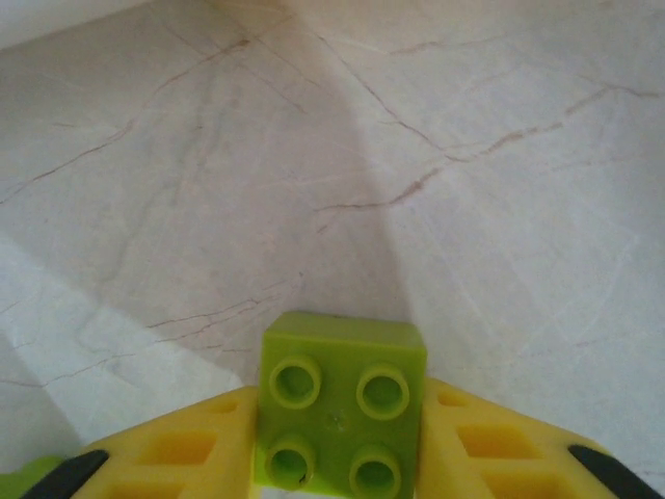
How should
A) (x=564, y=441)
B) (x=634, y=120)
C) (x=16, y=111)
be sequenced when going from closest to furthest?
(x=564, y=441) < (x=634, y=120) < (x=16, y=111)

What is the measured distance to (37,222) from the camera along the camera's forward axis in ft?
0.35

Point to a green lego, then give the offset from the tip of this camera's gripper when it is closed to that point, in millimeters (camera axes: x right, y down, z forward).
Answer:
(343,390), offset (2, -8, -14)

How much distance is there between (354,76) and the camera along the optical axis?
0.309ft

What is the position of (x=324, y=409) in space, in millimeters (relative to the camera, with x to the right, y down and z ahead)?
(-1, 31, 79)

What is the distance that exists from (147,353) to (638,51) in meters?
0.13

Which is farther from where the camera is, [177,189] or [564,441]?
[177,189]

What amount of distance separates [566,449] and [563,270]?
0.135 ft

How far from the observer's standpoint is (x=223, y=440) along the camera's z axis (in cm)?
6.7

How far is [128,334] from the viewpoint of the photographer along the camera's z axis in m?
0.11

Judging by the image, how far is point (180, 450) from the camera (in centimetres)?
7.1

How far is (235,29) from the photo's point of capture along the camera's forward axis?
9.8 cm

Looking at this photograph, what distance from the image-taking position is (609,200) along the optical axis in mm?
87

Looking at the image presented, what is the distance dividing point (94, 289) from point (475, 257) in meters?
0.10

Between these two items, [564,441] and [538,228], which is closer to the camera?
[564,441]

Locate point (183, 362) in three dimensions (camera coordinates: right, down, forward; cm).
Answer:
(-3.7, 2.8, 10.4)

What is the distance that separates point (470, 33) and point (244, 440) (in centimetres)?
9.4

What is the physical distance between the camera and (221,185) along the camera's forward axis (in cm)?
10.0
